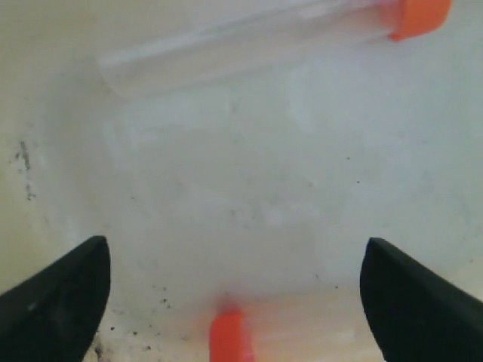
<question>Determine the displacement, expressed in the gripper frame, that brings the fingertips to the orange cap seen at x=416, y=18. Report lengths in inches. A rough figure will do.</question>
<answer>You'd move 2 inches right, 3 inches up and 1 inch forward.</answer>
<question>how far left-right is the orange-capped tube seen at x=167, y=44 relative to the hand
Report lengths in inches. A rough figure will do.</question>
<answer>1 inch left, roughly.</answer>
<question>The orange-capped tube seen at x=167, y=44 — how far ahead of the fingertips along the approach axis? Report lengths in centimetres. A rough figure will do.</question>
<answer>The orange-capped tube seen at x=167, y=44: 4 centimetres.</answer>
